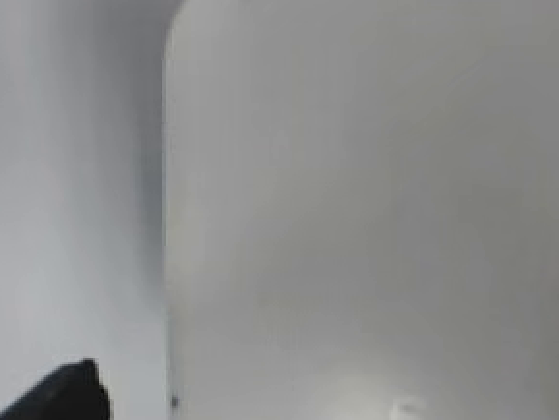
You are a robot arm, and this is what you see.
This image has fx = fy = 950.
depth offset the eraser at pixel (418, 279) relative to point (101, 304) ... -0.05 m.
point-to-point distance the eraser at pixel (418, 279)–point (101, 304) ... 0.07 m.
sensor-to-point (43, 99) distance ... 0.15 m.
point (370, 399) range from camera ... 0.12 m.
